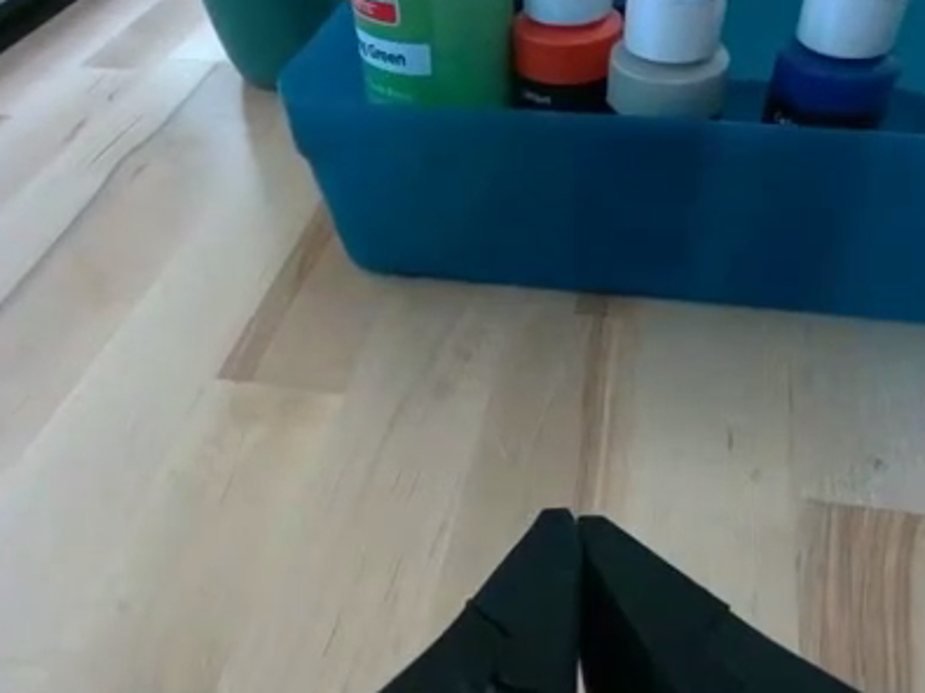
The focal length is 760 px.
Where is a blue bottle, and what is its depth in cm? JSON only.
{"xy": [834, 78], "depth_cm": 20.5}
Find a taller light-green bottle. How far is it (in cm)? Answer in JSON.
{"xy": [434, 26], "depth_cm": 21.0}
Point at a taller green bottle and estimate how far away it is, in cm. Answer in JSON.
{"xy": [272, 26], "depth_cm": 35.5}
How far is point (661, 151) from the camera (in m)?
0.21
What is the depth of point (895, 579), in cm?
18.8
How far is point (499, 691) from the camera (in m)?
0.06
